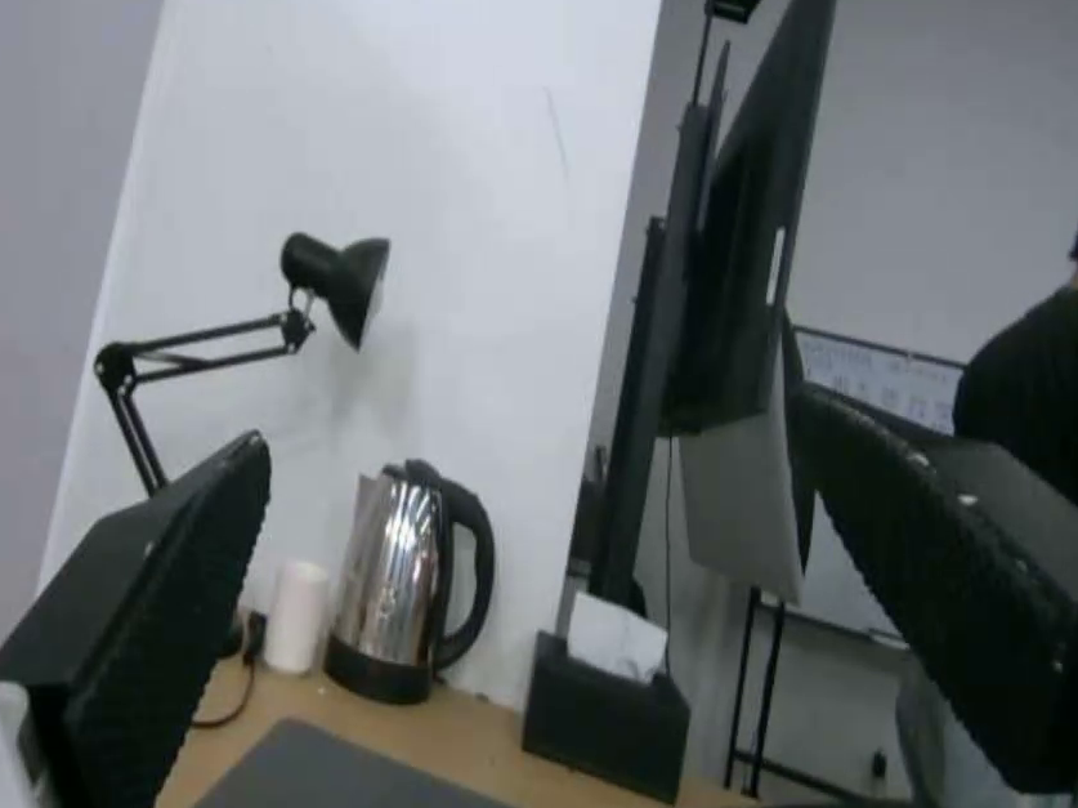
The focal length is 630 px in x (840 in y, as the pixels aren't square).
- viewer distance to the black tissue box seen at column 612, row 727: 0.783 meters.
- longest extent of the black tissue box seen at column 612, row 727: 0.196 meters.
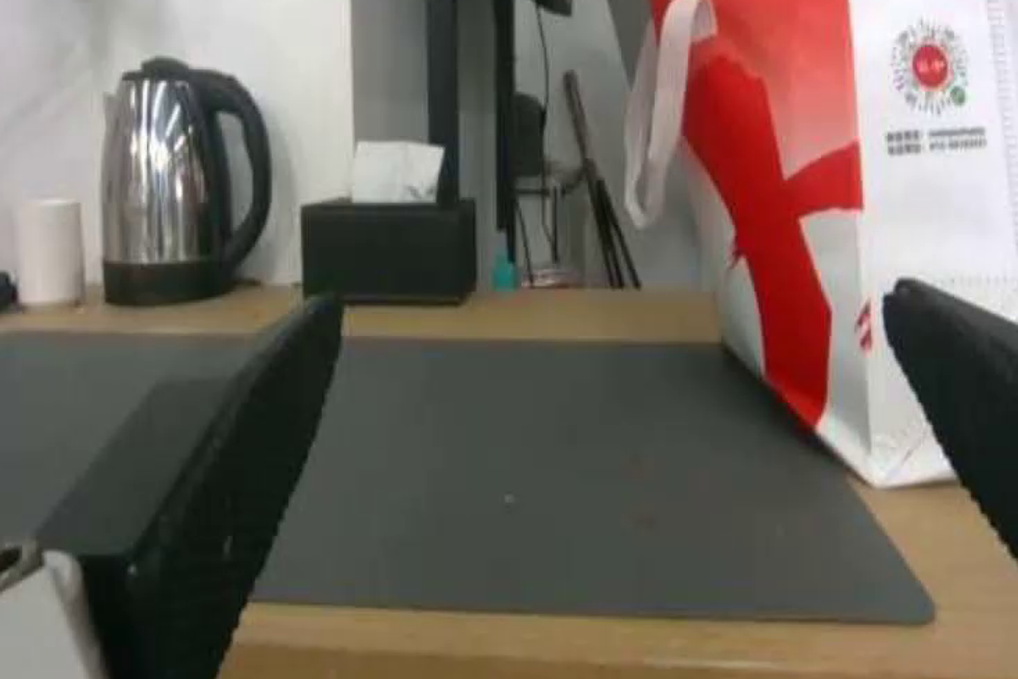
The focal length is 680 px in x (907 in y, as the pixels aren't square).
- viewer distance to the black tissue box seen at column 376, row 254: 0.831 meters.
